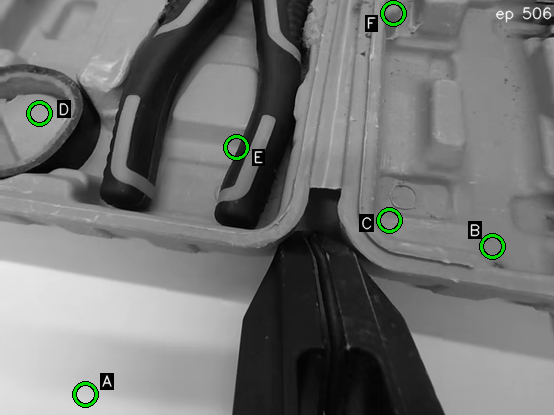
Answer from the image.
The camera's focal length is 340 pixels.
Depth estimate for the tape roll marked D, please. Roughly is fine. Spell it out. Eleven centimetres
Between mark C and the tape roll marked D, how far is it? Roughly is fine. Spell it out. Eleven centimetres
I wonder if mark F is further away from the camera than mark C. Yes
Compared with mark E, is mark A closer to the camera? Yes
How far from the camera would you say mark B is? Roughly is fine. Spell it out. Nine centimetres
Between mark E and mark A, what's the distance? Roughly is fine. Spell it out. Eight centimetres
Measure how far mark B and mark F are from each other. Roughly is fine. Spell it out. Eight centimetres
